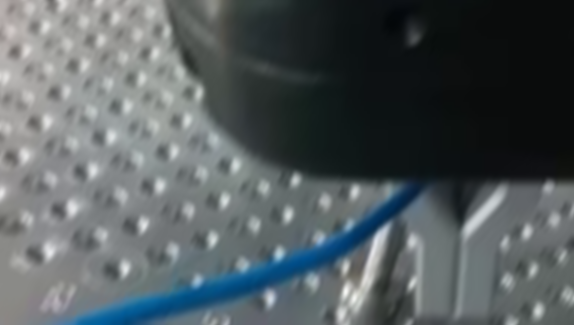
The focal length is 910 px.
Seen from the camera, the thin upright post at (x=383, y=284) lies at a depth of 25.1 cm.
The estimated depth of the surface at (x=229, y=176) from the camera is 29.6 cm.
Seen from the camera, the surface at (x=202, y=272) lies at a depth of 25.6 cm.
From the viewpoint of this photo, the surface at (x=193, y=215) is 27.6 cm away.
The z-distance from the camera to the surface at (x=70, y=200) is 27.3 cm.
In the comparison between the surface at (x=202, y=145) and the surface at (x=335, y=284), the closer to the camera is the surface at (x=335, y=284).
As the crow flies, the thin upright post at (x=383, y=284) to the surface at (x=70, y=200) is 9.4 cm.
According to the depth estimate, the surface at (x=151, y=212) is 27.4 cm from the camera.
